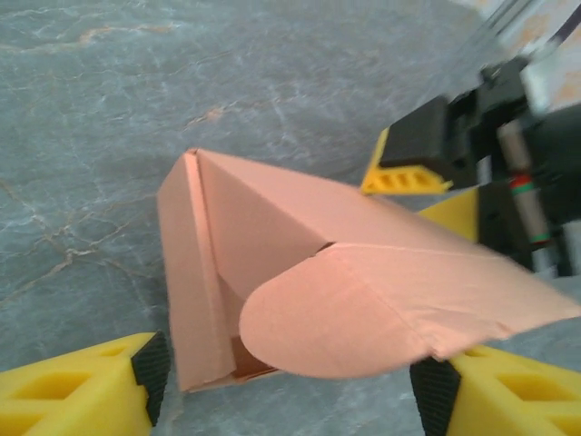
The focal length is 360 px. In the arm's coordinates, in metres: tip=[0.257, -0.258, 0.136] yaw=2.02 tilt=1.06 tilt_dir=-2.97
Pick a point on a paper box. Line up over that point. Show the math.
Paper box: pixel (300, 274)
Going straight down, the gripper lands at: (290, 351)
Error right in the picture ≈ -0.003 m
Error up in the picture ≈ 0.016 m
Picture right, in the arm's axes = (cos(yaw), sin(yaw)) = (cos(2.02), sin(2.02)) = (-0.434, 0.901)
Picture up, in the arm's axes = (-sin(yaw), cos(yaw)) = (-0.901, -0.434)
Move = error right * picture right + error up * picture up = -0.003 * (-0.434, 0.901) + 0.016 * (-0.901, -0.434) = (-0.013, -0.010) m
New position = tip + move = (0.257, -0.258) + (-0.013, -0.010) = (0.244, -0.268) m
Length of the move = sqrt((-0.013)^2 + (-0.010)^2) = 0.016 m
Lined up before the move (within 0.02 m)? 0.016 < 0.02, so yes
